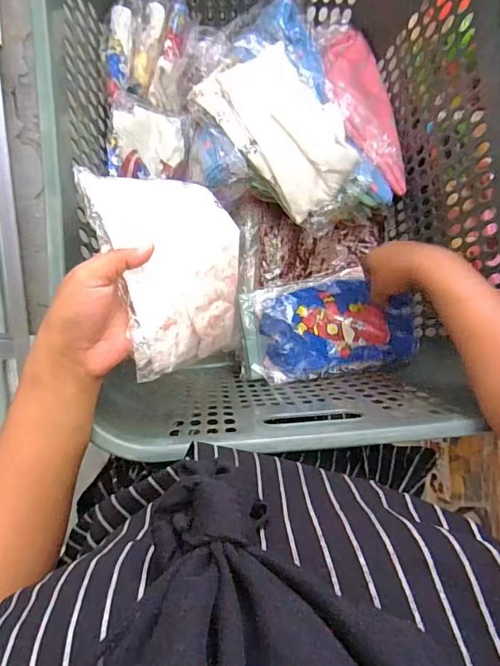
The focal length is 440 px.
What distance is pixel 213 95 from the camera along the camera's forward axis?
0.509 m

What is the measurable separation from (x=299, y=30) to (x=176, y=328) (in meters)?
0.423

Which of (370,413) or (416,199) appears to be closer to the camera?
(370,413)

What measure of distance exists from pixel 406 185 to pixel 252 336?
0.289 m

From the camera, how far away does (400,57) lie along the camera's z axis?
1.882 feet

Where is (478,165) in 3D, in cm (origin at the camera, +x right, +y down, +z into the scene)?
(23.6, -17.4, 45.3)

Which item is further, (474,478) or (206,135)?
(474,478)

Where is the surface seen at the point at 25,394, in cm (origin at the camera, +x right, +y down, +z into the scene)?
(-15.5, 4.2, 30.2)

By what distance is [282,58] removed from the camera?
19.79 inches

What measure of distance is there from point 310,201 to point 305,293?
4.56 inches

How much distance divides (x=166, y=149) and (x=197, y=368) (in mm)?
311

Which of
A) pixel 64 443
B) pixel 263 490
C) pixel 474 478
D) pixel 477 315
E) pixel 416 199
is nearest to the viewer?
pixel 263 490

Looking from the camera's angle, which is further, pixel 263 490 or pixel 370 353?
pixel 370 353

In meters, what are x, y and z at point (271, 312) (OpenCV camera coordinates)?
(0.027, -0.027, 0.560)

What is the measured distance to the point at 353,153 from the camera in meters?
0.509

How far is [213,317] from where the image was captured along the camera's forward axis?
0.381 metres

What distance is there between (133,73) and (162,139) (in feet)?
0.250

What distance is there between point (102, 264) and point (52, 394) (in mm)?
97

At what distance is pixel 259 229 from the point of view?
586 millimetres

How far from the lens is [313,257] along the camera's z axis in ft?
2.020

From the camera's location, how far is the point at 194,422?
0.410 meters

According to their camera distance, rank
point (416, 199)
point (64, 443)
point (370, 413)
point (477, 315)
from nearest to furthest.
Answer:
1. point (64, 443)
2. point (477, 315)
3. point (370, 413)
4. point (416, 199)

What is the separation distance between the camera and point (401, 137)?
60.3 centimetres
